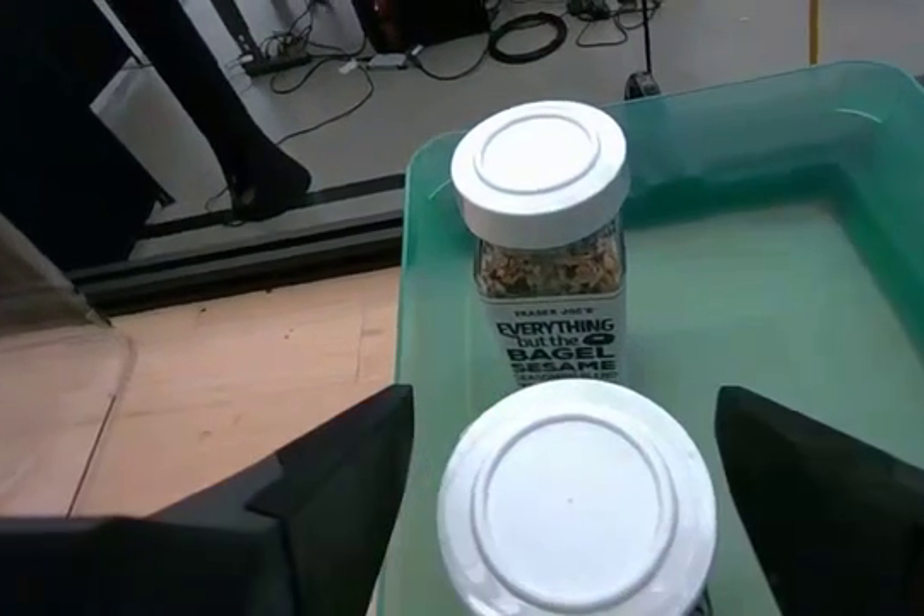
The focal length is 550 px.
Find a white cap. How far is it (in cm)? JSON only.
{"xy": [575, 498], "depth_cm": 8.9}
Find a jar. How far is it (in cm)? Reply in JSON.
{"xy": [538, 161], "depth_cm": 13.7}
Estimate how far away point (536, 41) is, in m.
2.03
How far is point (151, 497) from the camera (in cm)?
22.9
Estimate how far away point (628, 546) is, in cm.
8.4
